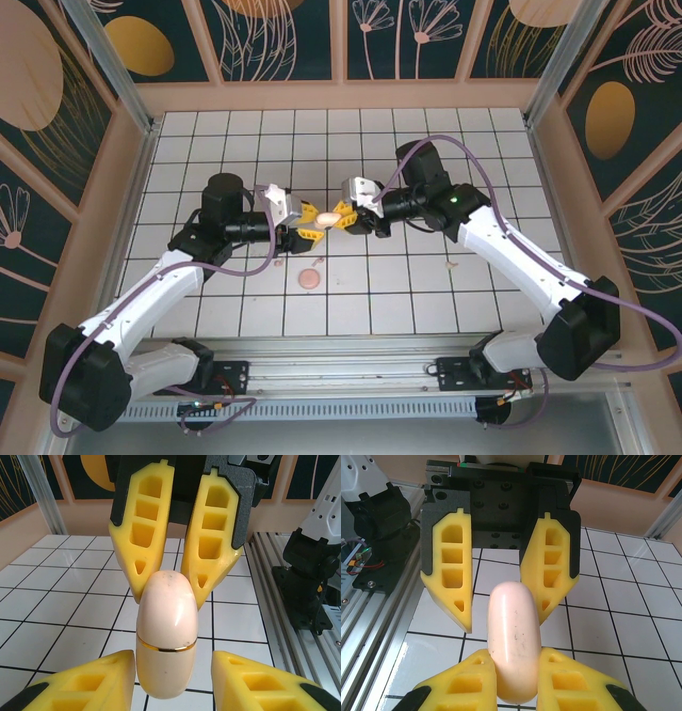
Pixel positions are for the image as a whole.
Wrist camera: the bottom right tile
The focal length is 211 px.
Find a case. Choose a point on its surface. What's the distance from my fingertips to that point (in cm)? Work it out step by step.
Where the fingertips would meet: pixel (515, 662), depth ≈ 9.3 cm
Case: pixel (514, 636), depth ≈ 8.2 cm
Forward = object depth − fingertip depth = 8.2 − 9.3 = -1.1 cm
Right of the fingertips ≈ -0.1 cm
Down from the fingertips ≈ -1.4 cm
Distance = √(forward² + right² + down²) = √((-1.1)² + (-0.1)² + (-1.4)²) = 1.8 cm
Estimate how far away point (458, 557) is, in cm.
11.4
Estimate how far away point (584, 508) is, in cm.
68.3
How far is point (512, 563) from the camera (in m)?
0.503
